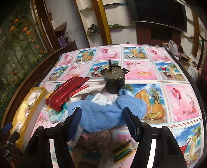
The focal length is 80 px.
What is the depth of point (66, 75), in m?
0.360
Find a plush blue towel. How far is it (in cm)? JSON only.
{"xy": [102, 113], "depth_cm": 13.1}
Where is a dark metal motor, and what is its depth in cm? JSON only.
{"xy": [114, 80], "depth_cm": 18.3}
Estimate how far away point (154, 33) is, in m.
0.946
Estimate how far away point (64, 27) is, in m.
1.112
